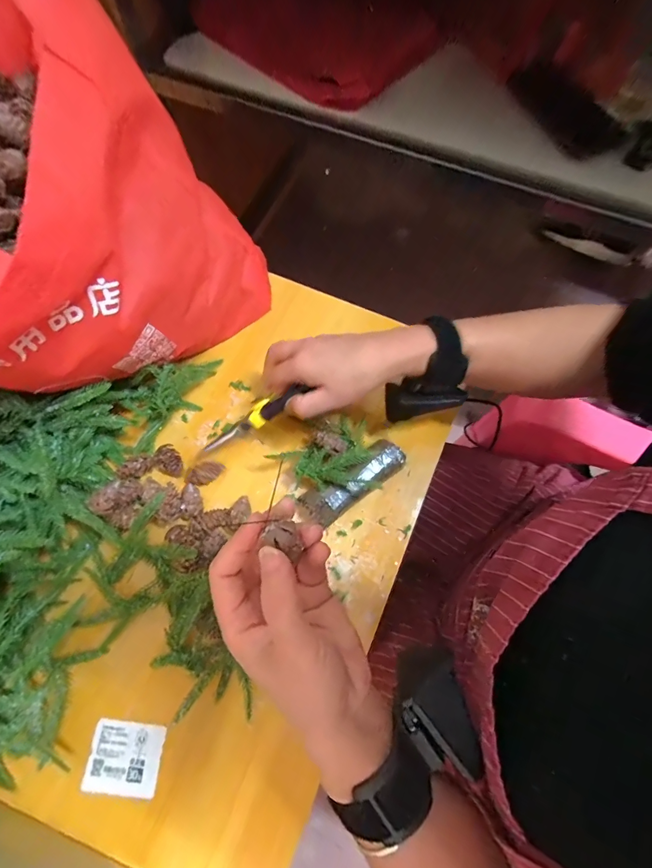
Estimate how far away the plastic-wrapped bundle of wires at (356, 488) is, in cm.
38.1
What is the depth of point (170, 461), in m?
0.378
